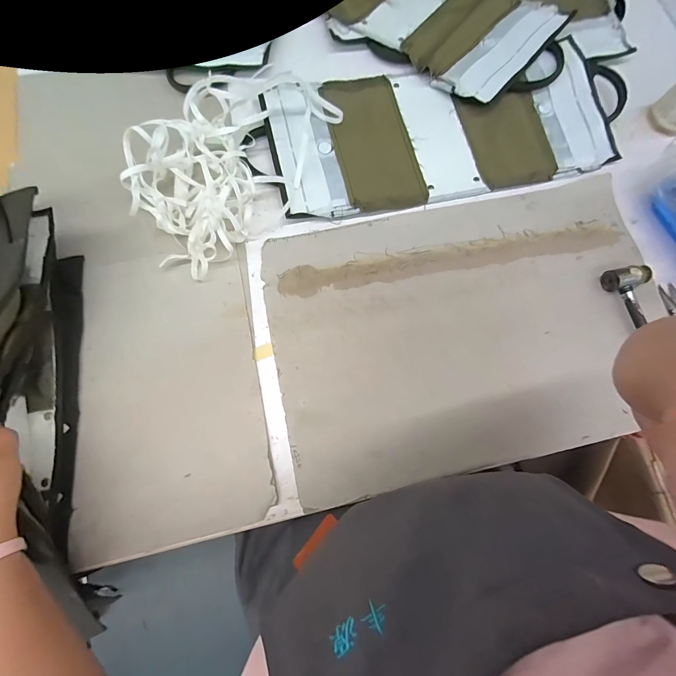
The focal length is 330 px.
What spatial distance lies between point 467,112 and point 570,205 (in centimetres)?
22.2

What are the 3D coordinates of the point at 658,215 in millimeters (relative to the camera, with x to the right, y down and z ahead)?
(464, -178, 478)

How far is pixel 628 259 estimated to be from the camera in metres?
0.48

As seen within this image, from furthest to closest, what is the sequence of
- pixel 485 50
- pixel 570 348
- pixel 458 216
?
pixel 485 50, pixel 458 216, pixel 570 348

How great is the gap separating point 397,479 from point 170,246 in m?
0.43

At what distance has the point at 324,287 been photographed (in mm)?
456

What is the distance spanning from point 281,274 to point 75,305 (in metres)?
0.27

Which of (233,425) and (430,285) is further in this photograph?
(430,285)

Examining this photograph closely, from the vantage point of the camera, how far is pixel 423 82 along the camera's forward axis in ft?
1.80

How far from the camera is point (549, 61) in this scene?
1.754 feet

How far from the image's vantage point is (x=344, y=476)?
1.272ft

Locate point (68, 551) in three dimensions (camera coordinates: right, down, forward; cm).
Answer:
(-29.1, 23.0, 35.6)

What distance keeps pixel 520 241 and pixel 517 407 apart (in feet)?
0.80

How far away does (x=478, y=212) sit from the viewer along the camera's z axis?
0.49 m

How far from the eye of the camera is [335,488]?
383 mm

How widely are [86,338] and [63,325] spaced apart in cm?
2.9

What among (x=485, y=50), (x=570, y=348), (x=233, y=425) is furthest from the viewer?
(x=485, y=50)

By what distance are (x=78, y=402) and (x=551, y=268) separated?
645 mm

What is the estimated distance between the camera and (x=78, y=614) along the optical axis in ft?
1.06

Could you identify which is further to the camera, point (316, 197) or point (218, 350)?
point (316, 197)

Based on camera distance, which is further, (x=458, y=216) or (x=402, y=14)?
(x=402, y=14)

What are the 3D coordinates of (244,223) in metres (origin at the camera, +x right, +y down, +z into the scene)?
(-0.132, -0.161, 0.465)

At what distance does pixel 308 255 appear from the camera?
469 mm
